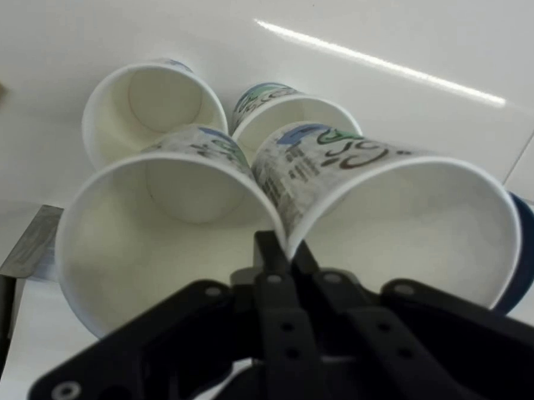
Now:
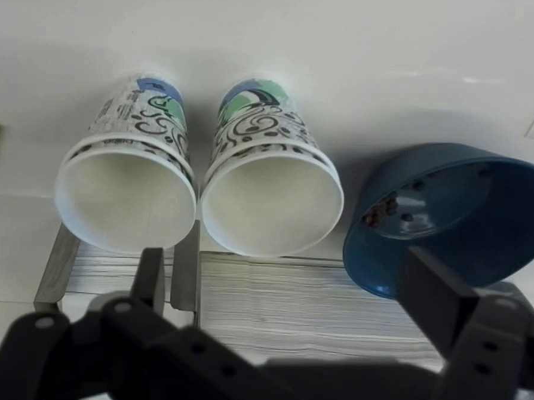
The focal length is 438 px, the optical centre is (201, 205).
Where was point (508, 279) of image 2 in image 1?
hidden
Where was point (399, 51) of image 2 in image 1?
[402, 83]
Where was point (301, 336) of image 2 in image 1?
hidden
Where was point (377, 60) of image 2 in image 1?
[382, 89]
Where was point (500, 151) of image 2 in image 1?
hidden
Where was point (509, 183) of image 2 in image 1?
hidden
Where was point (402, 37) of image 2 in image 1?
[406, 70]
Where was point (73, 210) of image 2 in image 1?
[89, 142]
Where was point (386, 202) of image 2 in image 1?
hidden
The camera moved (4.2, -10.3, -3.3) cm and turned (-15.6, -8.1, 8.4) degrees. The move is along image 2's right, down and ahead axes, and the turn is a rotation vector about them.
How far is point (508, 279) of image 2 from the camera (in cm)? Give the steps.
In image 1: hidden, so can't triangulate
Depth by eye: about 51.2 cm
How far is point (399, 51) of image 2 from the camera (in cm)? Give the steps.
In image 1: (402, 83)
Lens distortion: small
Without the rotation = (402, 83) rotated by (15.6, 8.1, -8.4) degrees = (484, -120)
Shift in y = -120 - 51 = -171 px
Pixels from centre = -120 - 205 = -325 px
Depth = (focal length * move down - pixels from centre * move ahead) / shift = (438 * (-10.3) - (-325) * (-3.3)) / (-171) = (-4511.4 - 1072.5) / (-171) = -5583.9 / (-171) = 32.7 cm
